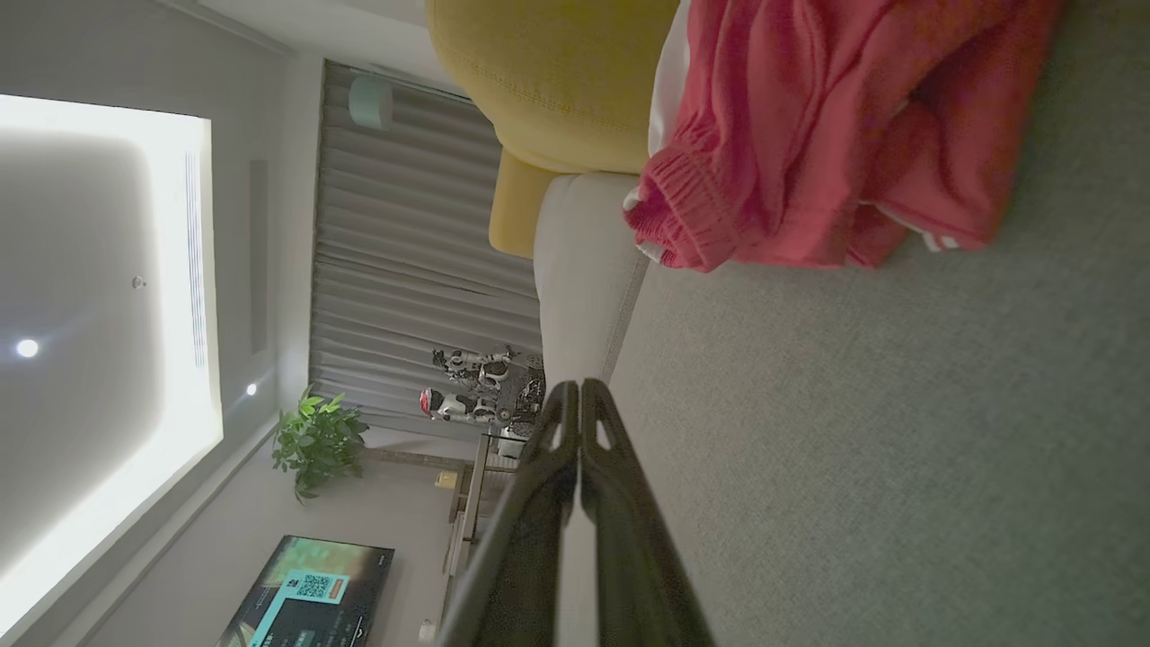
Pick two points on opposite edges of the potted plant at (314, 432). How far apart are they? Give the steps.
Physical size ≈ 69.4 cm
Endpoints: (300, 400), (335, 477)
Size in the image = √((335 - 300)² + (477 - 400)²) = 85 px
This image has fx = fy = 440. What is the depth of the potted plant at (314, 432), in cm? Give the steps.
Depth = focal length × physical size / size in the image = 440 × 69.4 / 85 = 359.2 cm
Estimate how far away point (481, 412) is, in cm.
397.2
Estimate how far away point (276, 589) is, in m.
2.53
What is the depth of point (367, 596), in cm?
261.3
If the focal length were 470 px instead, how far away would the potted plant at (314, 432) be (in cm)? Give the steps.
Depth = focal length × physical size / size in the image = 470 × 69.4 / 85 = 383.7 cm
